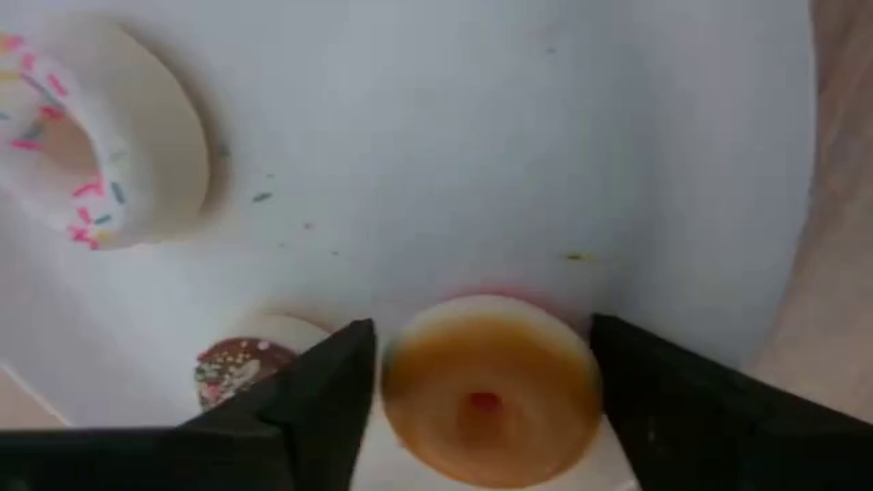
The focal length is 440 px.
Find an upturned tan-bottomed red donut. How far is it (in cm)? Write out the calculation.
Position in the image: (487, 389)
Edges: (381, 392), (600, 392)
Size in the image = 600 - 381 = 219 px
Actual size: about 4.7 cm
Distance from the camera = focal length * actual size / size in the image = 440 * 4.7 / 219 = 9.4 cm
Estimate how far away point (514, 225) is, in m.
0.097
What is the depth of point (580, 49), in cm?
7.8
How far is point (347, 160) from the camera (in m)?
0.100
